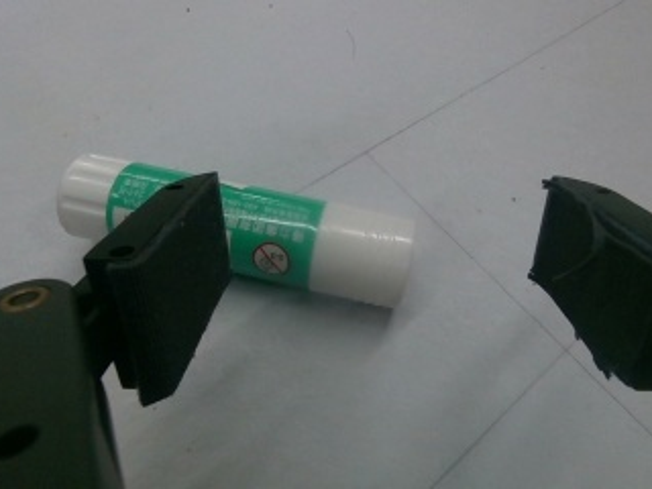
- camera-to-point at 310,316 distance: 13.0 centimetres
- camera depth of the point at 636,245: 7.2 centimetres
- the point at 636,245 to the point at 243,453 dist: 9.9 centimetres
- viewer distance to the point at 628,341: 7.4 centimetres
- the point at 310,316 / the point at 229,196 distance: 4.1 centimetres
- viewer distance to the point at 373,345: 12.6 centimetres
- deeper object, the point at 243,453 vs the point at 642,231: the point at 243,453
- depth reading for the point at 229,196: 12.2 centimetres
